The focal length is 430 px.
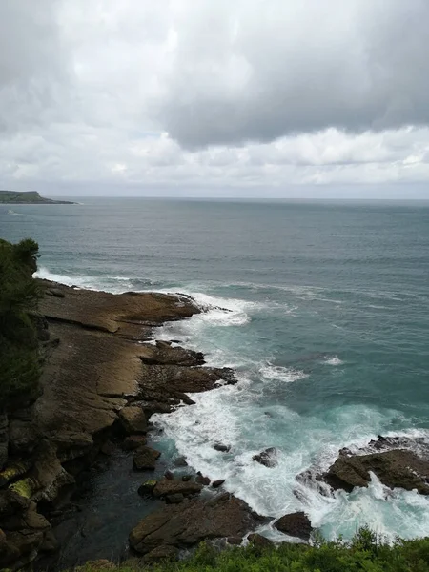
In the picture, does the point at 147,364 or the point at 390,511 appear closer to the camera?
the point at 390,511

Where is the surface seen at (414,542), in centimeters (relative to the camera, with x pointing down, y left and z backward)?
(1078, -838, -1820)

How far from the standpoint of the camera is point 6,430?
25.5 meters

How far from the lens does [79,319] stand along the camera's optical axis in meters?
49.1

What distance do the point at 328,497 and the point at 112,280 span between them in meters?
59.2

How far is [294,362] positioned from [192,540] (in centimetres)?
2454

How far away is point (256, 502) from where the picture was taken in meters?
26.4

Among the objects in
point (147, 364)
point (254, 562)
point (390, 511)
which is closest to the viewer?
point (254, 562)

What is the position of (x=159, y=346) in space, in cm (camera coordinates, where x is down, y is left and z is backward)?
(640, 579, -4584)

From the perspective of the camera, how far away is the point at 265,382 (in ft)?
135

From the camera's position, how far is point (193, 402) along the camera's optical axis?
123 feet

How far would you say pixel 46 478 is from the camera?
26.0m

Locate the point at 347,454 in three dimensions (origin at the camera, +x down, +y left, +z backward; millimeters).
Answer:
(11736, -9276, -30266)

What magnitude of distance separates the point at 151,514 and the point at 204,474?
194 inches

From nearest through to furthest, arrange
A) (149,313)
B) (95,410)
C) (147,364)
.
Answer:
(95,410) → (147,364) → (149,313)

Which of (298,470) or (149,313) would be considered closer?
(298,470)

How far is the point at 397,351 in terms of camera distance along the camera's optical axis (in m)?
47.3

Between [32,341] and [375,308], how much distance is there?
47425mm

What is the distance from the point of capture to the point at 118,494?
2736 centimetres

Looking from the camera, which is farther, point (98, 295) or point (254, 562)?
point (98, 295)

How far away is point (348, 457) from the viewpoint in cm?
2966

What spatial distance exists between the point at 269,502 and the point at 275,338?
2627 centimetres

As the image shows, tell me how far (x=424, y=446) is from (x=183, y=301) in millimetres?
37219
